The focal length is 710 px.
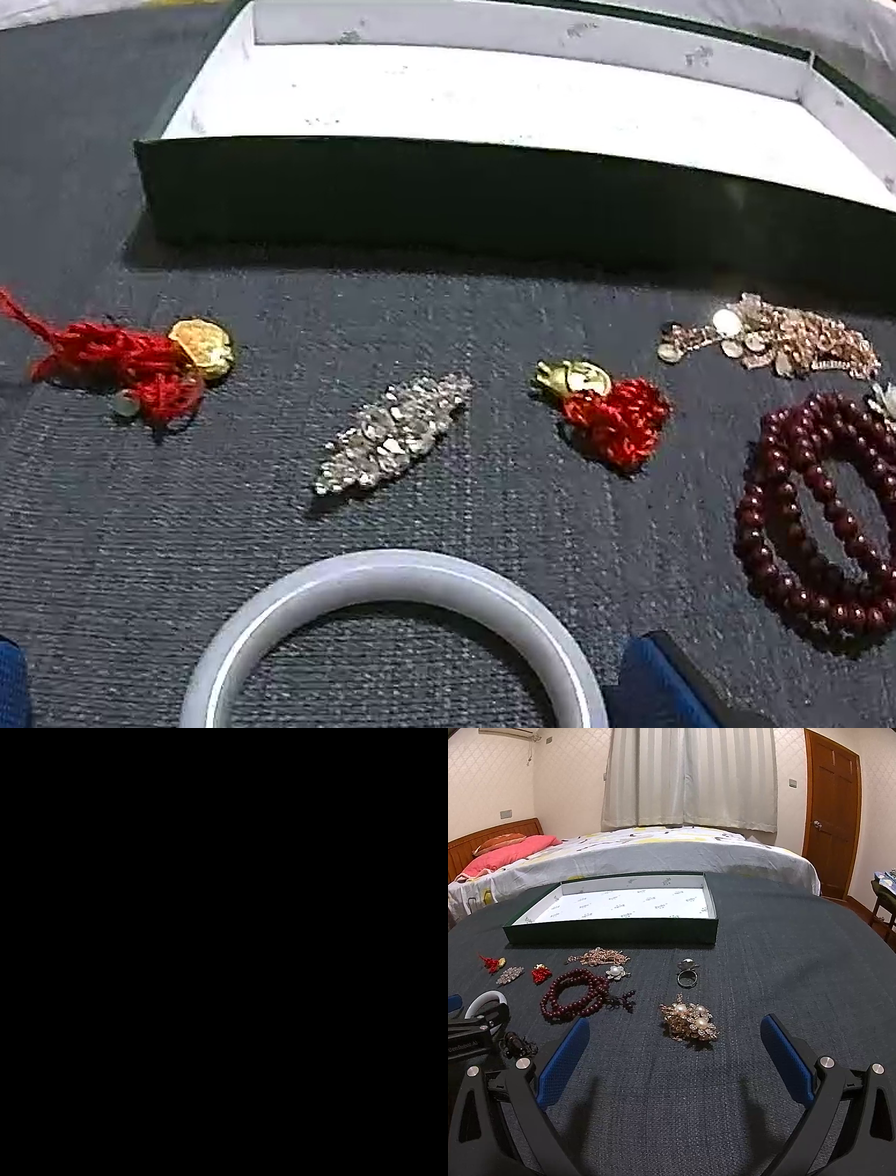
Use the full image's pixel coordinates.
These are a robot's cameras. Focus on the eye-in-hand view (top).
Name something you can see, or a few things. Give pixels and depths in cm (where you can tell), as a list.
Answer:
- dark red bead bracelet [847,512]
- gold chain [777,337]
- silver brooch [392,433]: 14.6 cm

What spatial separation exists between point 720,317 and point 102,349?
0.170 m

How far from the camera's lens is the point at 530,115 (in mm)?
297

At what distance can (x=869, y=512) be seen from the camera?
0.514ft

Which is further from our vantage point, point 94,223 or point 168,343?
point 94,223

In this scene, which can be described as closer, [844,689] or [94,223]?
[844,689]

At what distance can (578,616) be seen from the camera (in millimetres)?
127

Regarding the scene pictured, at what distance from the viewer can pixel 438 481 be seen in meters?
0.148

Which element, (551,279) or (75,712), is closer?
(75,712)

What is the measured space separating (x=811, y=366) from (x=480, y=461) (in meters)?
0.112

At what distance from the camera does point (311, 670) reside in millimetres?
113

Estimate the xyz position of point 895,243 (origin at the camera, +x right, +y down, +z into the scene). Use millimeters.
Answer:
(156, -45, 211)

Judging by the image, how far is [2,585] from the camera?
11.5 cm

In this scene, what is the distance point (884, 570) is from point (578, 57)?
1.054 ft

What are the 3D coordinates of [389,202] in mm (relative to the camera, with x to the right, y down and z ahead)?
(-16, -45, 197)

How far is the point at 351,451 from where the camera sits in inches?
5.55

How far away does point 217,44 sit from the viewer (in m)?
0.273

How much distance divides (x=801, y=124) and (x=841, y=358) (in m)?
0.222
